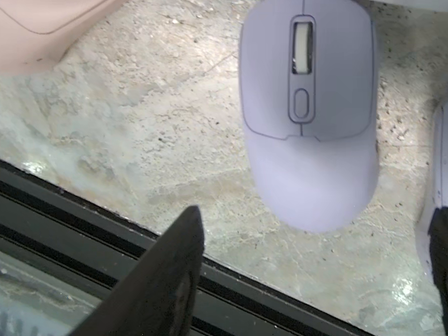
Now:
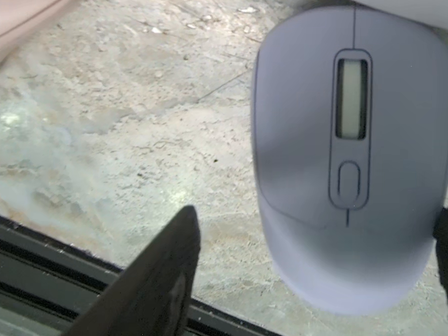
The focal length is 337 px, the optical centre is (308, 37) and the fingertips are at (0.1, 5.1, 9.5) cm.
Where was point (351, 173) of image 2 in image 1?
[302, 97]
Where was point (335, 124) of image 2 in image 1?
[291, 65]
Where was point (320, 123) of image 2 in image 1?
[281, 66]
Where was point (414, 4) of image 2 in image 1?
out of view
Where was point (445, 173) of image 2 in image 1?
[371, 98]
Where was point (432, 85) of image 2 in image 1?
[358, 39]
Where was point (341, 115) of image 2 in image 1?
[295, 59]
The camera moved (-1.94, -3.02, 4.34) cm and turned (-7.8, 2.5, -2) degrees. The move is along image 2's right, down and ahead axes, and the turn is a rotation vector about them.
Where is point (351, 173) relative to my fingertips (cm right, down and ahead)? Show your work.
In image 1: (302, 97)
Lens distortion: small
Corrected for the turn = (302, 97) rotated by (7.8, -2.5, 2) degrees = (286, 50)
Disparity in y = 50 - 173 = -123 px
Pixels from centre = 50 - 37 = 13 px
Depth = (focal length · move down - pixels from centre · move ahead) / disparity = (337 · (-3.02) - 13 · 4.34) / (-123) = (-1017.74 - 56.42) / (-123) = -1074.16 / (-123) = 8.7 cm
Right of the camera ≈ 1.1 cm
Down from the camera ≈ 3.3 cm
From the fingertips = (right, down, depth) - fingertips = (1.1, 3.3, 8.7) - (0.1, 5.1, 9.5) = (1.0, -1.8, -0.8) cm
Between the fingers? no
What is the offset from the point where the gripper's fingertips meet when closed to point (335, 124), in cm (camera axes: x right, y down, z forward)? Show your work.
In image 1: (291, 65)
Lens distortion: small
Corrected for the turn = (291, 65) rotated by (7.8, -2.5, 2) degrees = (276, 18)
Disparity in y = 18 - 124 = -106 px
Pixels from centre = 18 - 37 = -19 px
Depth = (focal length · move down - pixels from centre · move ahead) / disparity = (337 · (-3.02) - (-19) · 4.34) / (-106) = (-1017.74 - (-82.46)) / (-106) = -935.28 / (-106) = 8.8 cm
Right of the camera ≈ 0.7 cm
Down from the camera ≈ 2.1 cm
From the fingertips = (right, down, depth) - fingertips = (0.7, 2.1, 8.8) - (0.1, 5.1, 9.5) = (0.6, -3.0, -0.7) cm
Between the fingers? no
